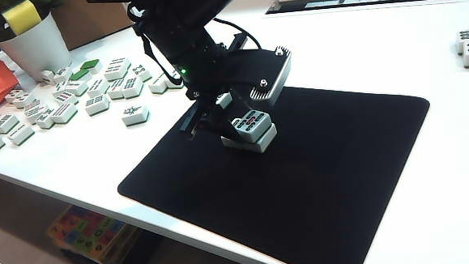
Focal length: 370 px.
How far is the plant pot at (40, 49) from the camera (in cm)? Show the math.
Actual span ≈ 13.1 cm
Edges: (17, 63), (62, 38)
Span in the image = √((62 - 17)² + (63 - 38)²) = 51 px
Depth = focal length · actual span / span in the image = 370 · 13.1 / 51 = 95.0 cm
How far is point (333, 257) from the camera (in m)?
0.370
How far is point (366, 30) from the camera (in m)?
0.654
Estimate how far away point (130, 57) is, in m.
0.925
